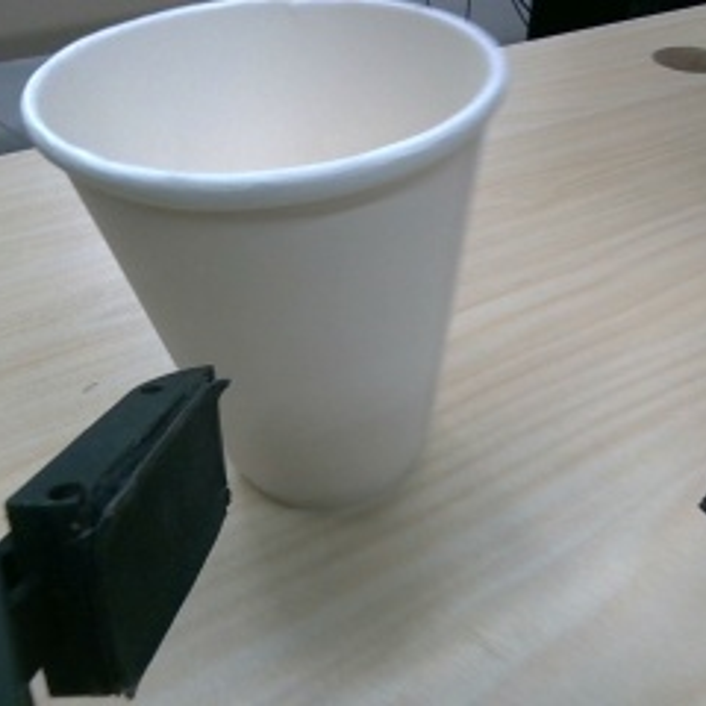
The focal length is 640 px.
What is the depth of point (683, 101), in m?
0.371
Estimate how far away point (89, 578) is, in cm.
6.3
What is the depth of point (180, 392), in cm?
8.7
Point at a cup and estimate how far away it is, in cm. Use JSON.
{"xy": [280, 251], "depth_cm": 10.8}
